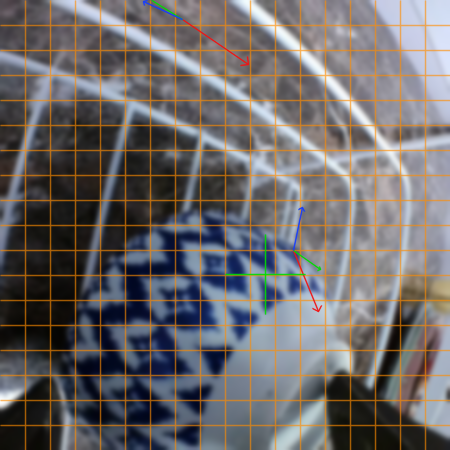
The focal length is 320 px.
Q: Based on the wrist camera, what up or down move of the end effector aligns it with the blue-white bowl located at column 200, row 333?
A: Up 0.036 m
